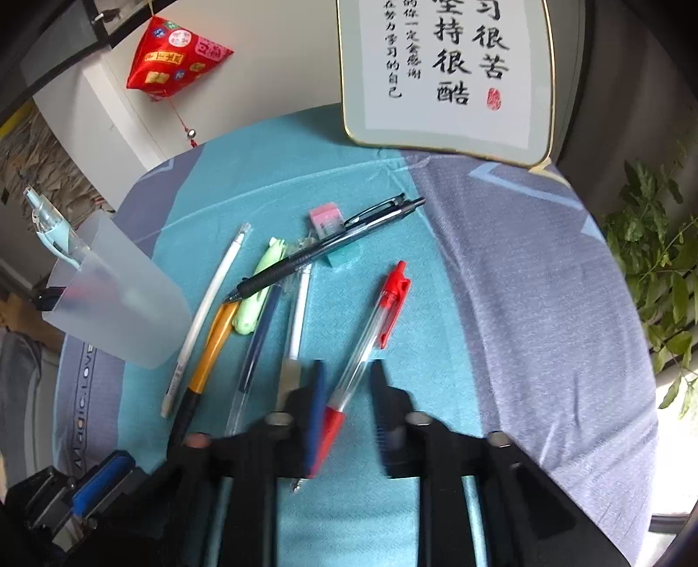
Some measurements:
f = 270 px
Is point 328,430 more distant from the camera than 15 centimetres? Answer in JSON.

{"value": false}

Measure point 368,77 to point 497,209, straight line. Report lengths in cm. Answer in JSON.

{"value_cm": 15.8}

For this image, determine the depth of point 513,369. Report lengths in cm. Answer in JSON.

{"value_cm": 11.7}

Need to know if point 369,148 is further from the camera than point 497,209. Answer in JSON.

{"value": true}

Looking at this photo, what's the depth of point 368,77 (cm)? Answer in JSON.

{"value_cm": 17.7}

Tell me: point 361,192 or point 463,406, which is nearer the camera? Answer in JSON.

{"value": "point 463,406"}

Give an estimate of the distance between point 463,406 and point 328,430. Report lengths in cm. Answer in JSON.

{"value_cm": 6.6}

